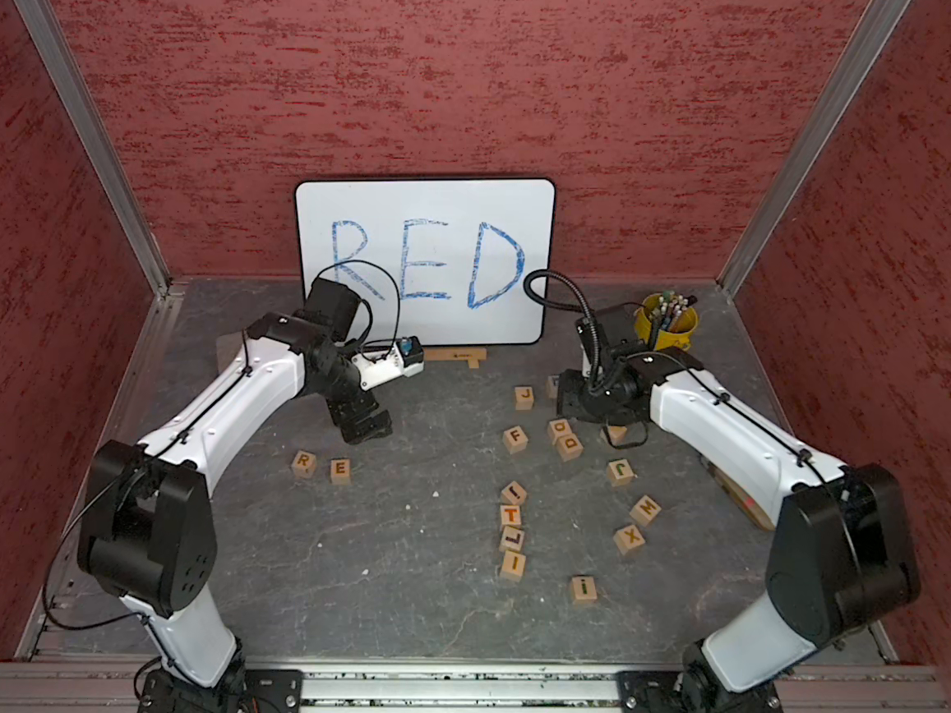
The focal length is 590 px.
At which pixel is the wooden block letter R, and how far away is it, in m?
(303, 464), 0.941 m
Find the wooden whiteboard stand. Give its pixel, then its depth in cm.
(473, 356), 105.4 cm
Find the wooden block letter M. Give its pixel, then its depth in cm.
(646, 508), 89.8 cm
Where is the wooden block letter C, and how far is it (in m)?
(619, 472), 0.932 m
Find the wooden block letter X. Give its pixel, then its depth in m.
(626, 540), 0.867 m
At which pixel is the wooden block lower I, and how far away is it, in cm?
(514, 562), 84.3 cm
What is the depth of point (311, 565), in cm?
87.0
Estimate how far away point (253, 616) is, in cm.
82.8
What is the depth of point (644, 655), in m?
0.80
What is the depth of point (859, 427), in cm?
90.9
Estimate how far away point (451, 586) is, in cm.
85.3
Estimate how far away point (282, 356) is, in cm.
59.9
